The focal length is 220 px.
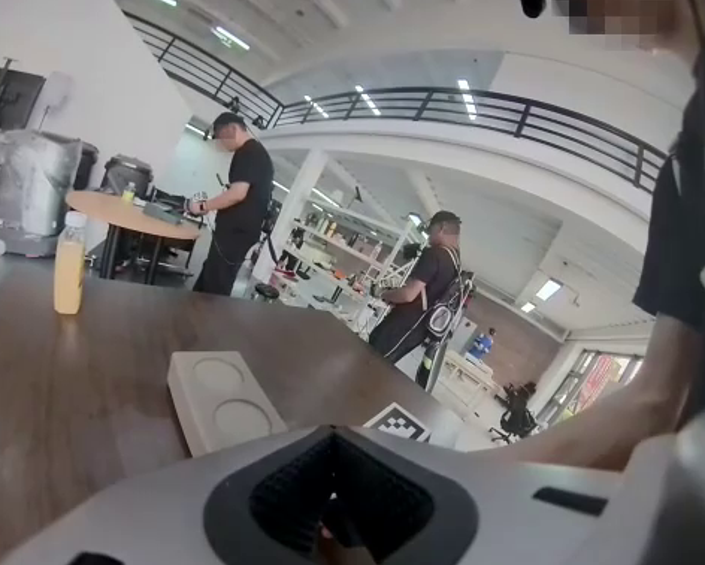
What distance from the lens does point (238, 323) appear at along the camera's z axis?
585 millimetres

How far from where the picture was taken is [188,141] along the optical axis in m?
4.30

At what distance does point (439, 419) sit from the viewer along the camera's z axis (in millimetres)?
680

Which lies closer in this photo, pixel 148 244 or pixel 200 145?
pixel 148 244

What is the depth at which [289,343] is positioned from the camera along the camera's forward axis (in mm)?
643

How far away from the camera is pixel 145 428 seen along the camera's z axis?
19.0 cm

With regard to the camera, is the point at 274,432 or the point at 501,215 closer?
the point at 274,432

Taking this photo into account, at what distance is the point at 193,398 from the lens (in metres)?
0.23

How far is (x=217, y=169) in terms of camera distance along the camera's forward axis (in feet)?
16.62

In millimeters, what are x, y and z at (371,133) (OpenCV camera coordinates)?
(269, -1944, 2749)

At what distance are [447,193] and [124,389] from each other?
4.00 metres

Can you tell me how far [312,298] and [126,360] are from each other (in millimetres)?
2776

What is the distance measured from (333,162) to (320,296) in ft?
8.92

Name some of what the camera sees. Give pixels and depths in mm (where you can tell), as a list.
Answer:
- bottle [69, 272]
- box [220, 393]: 260 mm
- table [27, 407]

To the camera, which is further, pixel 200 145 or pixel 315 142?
pixel 200 145

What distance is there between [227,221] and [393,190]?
3.91 m

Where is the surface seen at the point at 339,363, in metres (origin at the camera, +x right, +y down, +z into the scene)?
(-0.038, 0.260, 0.687)

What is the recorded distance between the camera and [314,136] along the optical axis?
3502 millimetres
